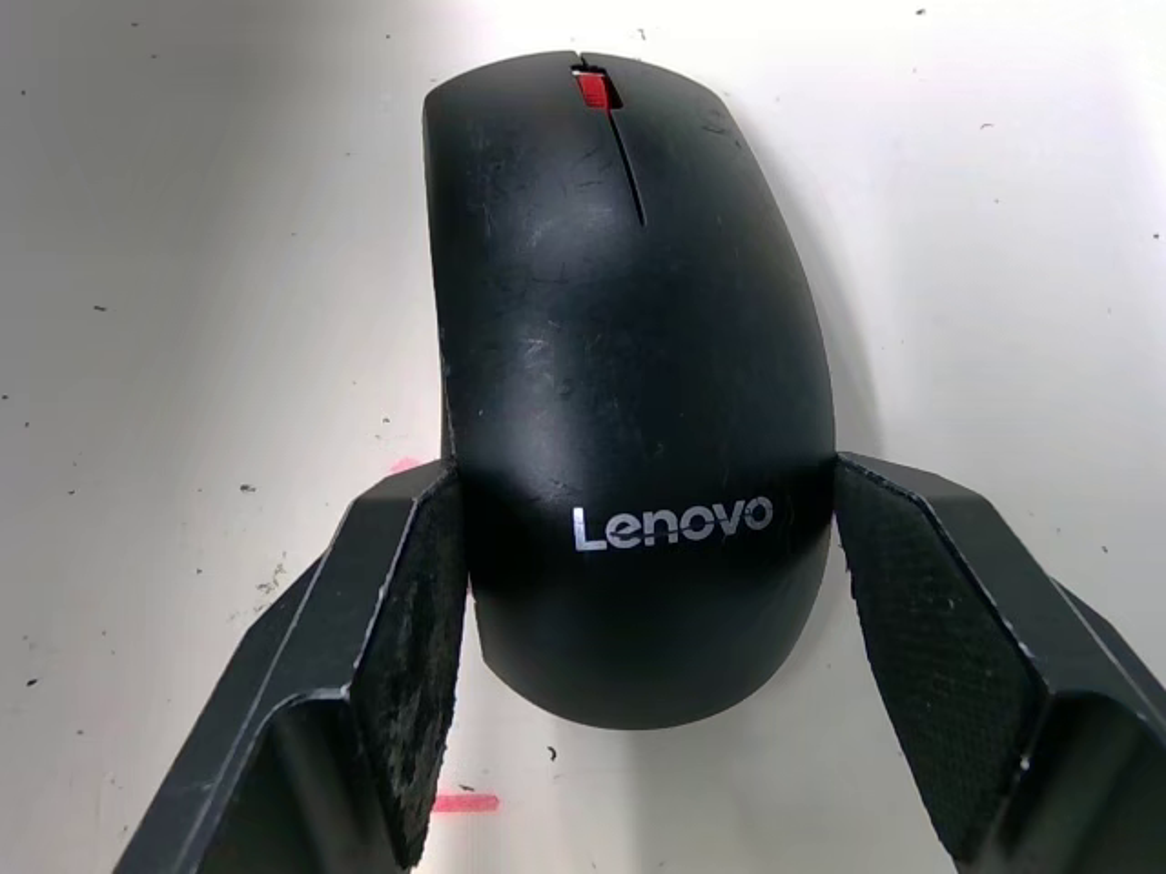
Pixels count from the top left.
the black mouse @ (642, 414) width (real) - 6 cm.
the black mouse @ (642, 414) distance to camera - 10 cm.
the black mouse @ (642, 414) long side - 11 cm.
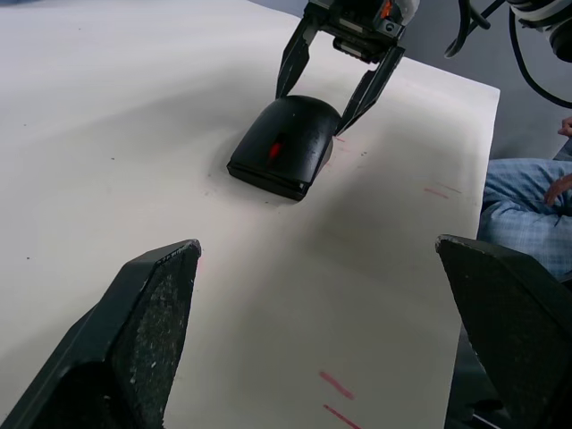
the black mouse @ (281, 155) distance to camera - 24 cm.
